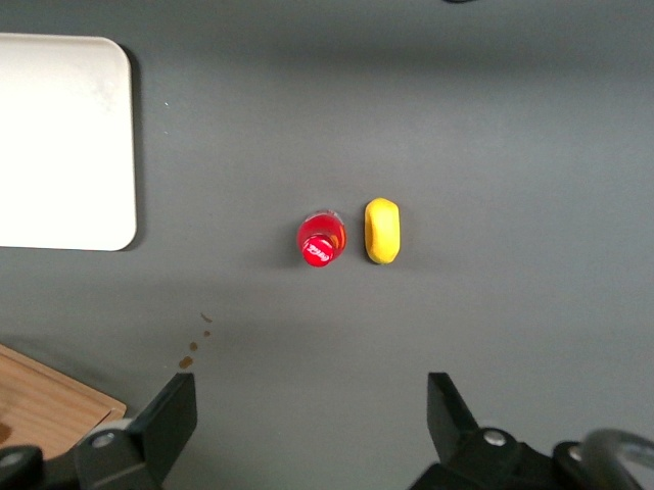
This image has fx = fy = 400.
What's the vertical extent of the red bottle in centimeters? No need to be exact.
18 cm
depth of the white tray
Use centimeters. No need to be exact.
51 cm
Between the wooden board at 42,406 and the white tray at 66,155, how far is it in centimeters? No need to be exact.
32 cm
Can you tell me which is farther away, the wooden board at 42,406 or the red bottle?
the wooden board
